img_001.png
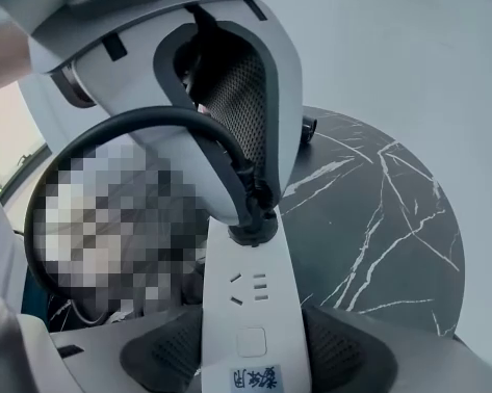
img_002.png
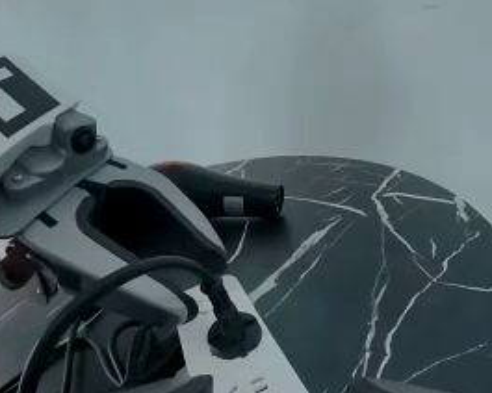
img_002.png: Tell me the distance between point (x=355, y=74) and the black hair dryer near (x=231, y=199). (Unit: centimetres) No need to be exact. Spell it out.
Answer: thirty-nine centimetres
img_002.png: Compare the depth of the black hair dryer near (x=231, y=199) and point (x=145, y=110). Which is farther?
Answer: point (x=145, y=110)
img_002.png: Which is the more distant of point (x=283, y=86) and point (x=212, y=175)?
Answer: point (x=283, y=86)
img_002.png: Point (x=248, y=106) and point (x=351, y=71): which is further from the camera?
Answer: point (x=248, y=106)
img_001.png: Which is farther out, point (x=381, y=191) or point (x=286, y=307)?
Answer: point (x=381, y=191)
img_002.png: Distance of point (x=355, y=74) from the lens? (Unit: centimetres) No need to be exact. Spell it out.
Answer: fifty-three centimetres
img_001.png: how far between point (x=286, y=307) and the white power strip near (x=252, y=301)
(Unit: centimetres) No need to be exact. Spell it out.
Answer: two centimetres
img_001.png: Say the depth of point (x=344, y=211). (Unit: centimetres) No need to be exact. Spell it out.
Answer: fourteen centimetres
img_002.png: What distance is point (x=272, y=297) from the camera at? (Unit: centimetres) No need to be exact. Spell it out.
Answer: twenty-three centimetres
